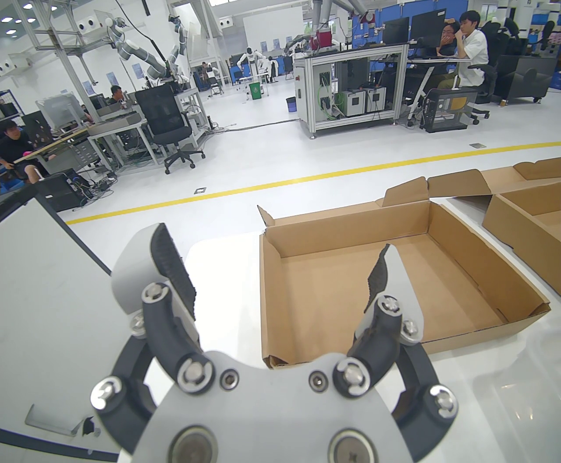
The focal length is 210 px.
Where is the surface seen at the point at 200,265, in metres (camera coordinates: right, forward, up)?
(-0.154, 0.445, -0.068)

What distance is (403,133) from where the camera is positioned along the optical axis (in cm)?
257.2

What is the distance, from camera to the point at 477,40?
2.04 m

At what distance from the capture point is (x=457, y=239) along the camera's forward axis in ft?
1.06

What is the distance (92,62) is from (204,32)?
305.5 cm

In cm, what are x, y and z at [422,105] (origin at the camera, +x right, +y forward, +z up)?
(198.6, 265.6, 171.6)

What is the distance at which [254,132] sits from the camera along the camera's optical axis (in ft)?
11.76

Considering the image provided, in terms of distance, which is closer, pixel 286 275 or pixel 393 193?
pixel 286 275

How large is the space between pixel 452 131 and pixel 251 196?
260.2cm

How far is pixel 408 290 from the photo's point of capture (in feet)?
0.30

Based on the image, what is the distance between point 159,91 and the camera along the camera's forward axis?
103.52 inches

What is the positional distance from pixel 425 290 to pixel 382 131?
304.9 centimetres

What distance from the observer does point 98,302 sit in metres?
0.50

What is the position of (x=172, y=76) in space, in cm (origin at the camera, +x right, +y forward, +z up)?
(-155.6, 310.9, 244.9)

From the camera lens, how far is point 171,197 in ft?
7.77

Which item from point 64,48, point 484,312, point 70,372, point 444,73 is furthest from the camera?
point 64,48

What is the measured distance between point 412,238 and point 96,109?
477.2 cm

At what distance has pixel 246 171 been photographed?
2496 millimetres

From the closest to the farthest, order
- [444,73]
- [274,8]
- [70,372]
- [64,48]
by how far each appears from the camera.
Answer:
[70,372] < [444,73] < [64,48] < [274,8]

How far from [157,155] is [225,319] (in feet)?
12.67

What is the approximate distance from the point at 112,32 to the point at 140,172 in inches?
71.32

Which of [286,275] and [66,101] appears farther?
[66,101]

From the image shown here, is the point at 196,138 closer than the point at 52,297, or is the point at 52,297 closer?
the point at 52,297
